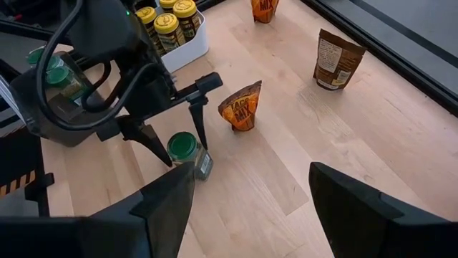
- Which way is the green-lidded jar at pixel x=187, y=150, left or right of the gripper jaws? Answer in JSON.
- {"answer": "left"}
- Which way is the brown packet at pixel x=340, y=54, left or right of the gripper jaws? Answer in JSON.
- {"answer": "right"}
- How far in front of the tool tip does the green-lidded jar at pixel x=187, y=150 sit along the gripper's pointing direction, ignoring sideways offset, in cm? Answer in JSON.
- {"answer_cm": 20.7}
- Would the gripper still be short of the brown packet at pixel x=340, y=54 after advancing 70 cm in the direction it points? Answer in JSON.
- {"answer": false}
